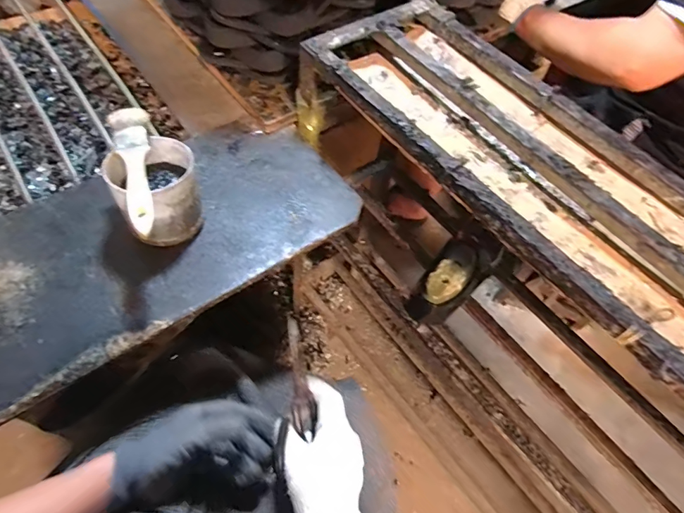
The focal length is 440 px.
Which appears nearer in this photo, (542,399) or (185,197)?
(185,197)

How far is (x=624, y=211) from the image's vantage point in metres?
0.460

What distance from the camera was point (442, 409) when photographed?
1183 mm

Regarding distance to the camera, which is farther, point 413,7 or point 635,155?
point 413,7

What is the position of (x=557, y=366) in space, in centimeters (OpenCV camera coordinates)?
(64.3, 32.8, 134.3)

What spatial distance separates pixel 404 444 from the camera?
112.5 cm

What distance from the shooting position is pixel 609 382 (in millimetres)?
703

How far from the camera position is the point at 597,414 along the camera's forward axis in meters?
1.344

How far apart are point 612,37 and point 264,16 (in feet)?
1.756

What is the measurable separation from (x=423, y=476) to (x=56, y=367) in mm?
934

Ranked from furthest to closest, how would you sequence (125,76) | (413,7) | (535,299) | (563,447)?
1. (563,447)
2. (125,76)
3. (535,299)
4. (413,7)

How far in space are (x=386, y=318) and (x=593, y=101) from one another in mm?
640

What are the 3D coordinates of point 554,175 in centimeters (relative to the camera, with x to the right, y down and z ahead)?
(23.1, -8.8, 48.9)

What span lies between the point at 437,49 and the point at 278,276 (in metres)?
0.829

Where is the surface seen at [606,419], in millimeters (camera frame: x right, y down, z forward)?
(780, 483, 1332)

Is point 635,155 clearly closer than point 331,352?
Yes

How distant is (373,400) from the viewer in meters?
1.146

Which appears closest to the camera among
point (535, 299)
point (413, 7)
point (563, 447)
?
point (413, 7)

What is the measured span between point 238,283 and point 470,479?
0.876 m

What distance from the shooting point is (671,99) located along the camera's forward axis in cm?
82.0

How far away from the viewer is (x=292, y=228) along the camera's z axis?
0.555 m

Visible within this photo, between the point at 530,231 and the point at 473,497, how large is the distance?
2.891 feet

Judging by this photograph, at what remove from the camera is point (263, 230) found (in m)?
0.549
